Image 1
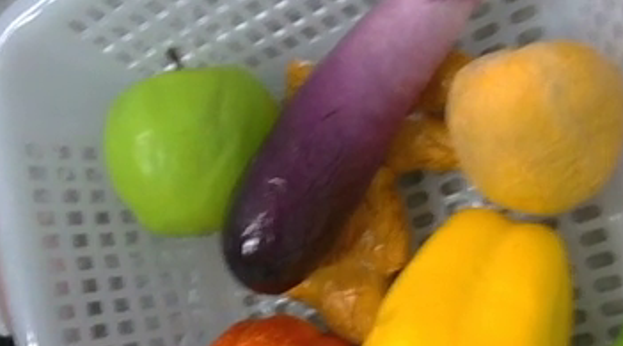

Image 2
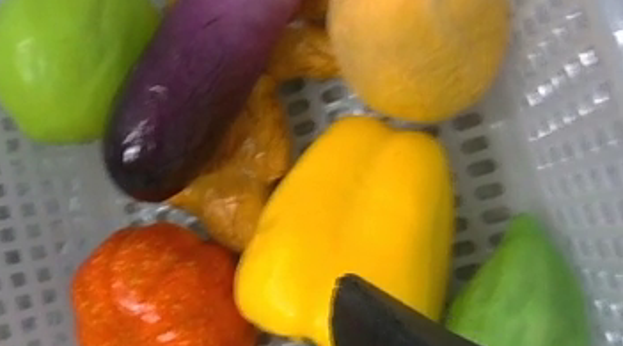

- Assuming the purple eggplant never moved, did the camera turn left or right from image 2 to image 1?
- Left
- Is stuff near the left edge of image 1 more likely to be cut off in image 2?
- Yes
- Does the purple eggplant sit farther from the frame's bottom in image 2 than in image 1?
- Yes
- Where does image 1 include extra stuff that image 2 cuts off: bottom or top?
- Top
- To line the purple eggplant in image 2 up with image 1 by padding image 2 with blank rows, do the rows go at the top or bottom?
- Top
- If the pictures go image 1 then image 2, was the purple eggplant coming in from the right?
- Yes
